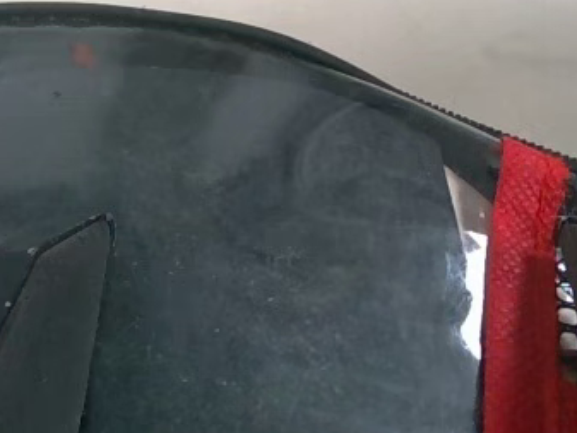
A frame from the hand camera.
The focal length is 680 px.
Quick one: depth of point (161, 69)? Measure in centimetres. 12.9
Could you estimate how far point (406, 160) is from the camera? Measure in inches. 4.8
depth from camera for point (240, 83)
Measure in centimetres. 12.9
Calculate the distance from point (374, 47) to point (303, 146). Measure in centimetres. 5.2
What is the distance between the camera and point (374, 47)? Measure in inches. 6.4
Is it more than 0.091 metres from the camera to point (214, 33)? yes
